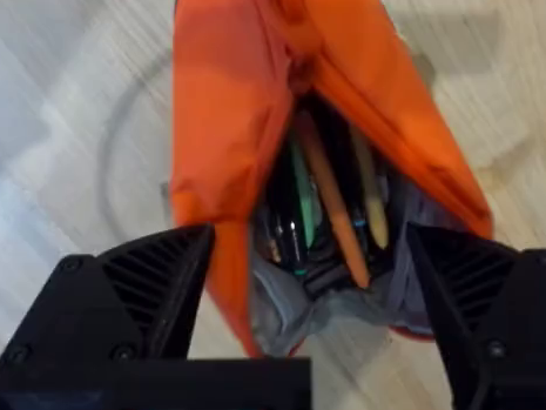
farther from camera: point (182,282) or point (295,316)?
Point (295,316).

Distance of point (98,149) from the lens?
25.1 cm.

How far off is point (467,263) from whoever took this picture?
14.3 cm.

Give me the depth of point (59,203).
26.4 cm.

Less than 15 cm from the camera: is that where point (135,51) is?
Nope.

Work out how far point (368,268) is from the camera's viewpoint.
24.3 cm.

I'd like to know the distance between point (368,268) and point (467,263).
10.2 cm.

